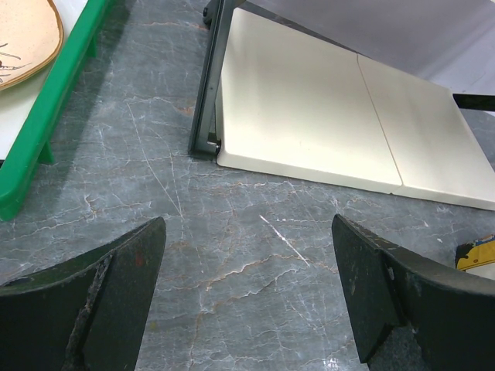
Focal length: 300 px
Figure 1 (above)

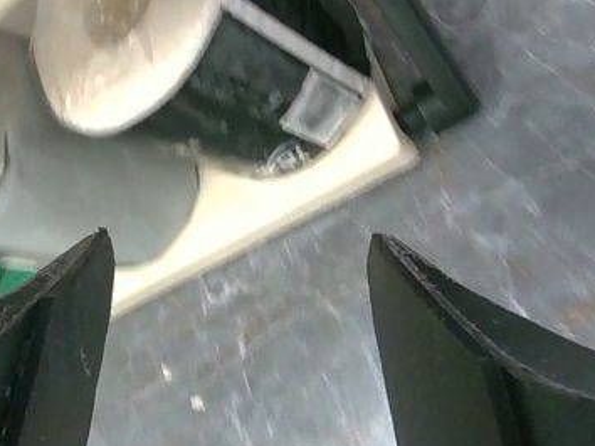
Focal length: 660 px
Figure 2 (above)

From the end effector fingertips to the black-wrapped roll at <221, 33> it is 0.089 metres.
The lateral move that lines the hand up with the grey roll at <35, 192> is 0.079 metres to the left.
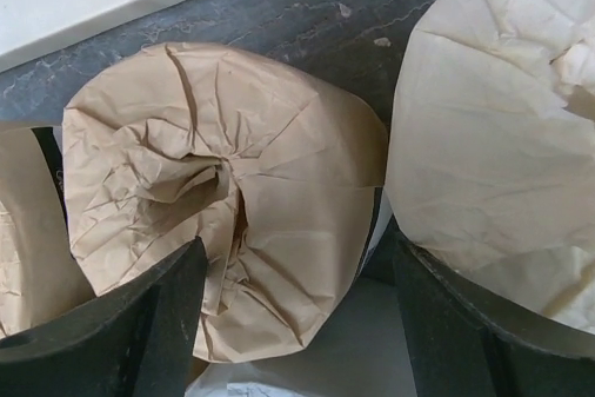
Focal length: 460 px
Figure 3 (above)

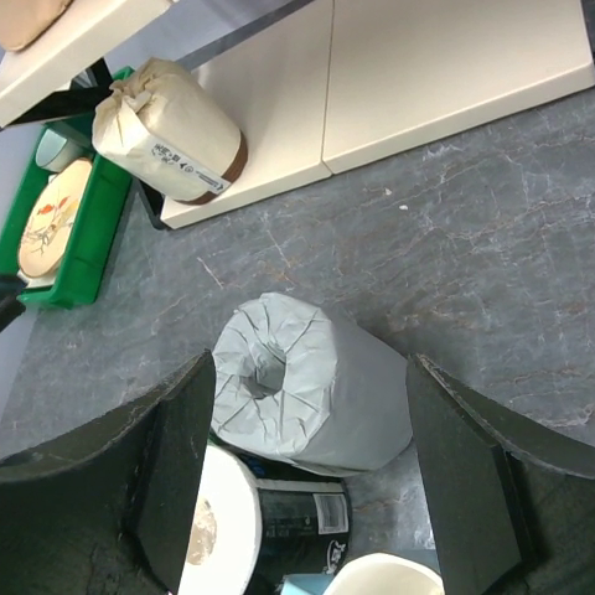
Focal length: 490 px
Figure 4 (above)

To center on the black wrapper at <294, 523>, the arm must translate left.
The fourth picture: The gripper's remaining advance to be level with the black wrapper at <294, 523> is 0.006 metres.
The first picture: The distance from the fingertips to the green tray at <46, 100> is 0.163 metres.
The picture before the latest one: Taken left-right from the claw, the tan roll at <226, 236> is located 0.023 metres to the left.
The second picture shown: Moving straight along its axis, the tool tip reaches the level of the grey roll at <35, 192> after 0.073 metres.
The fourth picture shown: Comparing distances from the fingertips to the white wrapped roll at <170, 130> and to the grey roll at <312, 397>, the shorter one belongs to the grey roll.
